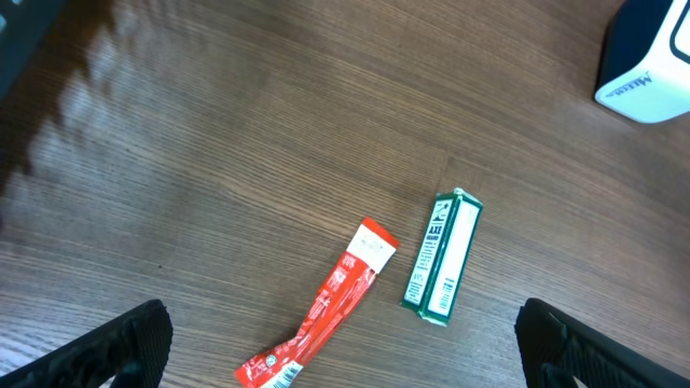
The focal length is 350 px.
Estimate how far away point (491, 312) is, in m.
0.30
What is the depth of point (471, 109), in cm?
31.6
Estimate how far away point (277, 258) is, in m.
0.26
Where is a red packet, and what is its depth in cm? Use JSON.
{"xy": [272, 368], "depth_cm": 23.8}
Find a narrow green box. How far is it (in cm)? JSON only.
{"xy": [429, 296], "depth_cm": 25.2}
